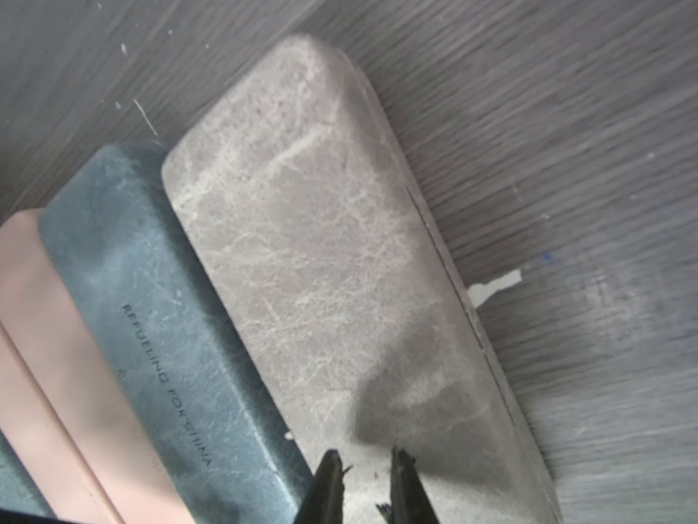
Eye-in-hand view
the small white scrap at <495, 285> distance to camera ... 4.2in.
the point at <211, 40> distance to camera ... 5.0in.
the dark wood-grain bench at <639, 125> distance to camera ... 3.2in.
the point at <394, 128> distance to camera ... 4.2in.
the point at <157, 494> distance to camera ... 6.7in.
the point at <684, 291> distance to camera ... 3.3in.
